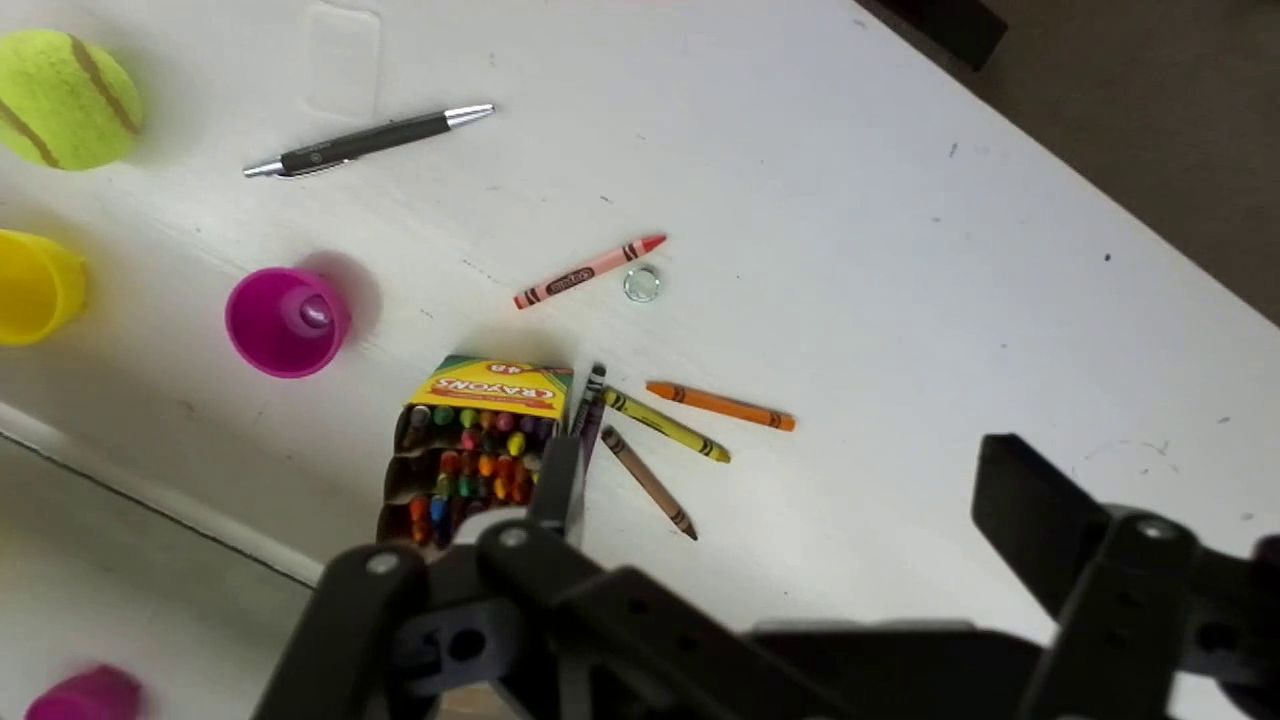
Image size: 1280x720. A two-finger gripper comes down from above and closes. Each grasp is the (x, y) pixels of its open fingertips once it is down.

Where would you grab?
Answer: [[262, 249], [341, 377]]

